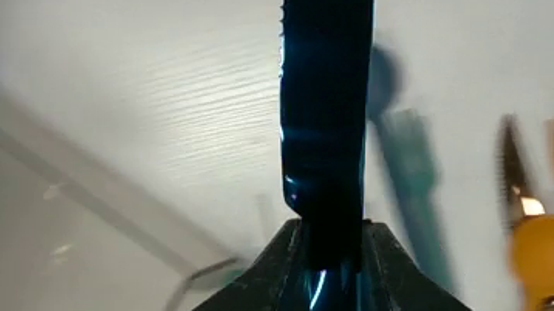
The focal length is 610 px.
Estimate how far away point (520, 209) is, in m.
0.334
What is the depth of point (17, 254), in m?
0.407
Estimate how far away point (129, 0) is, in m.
0.402
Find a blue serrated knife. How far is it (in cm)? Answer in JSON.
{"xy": [333, 11], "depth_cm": 12.9}
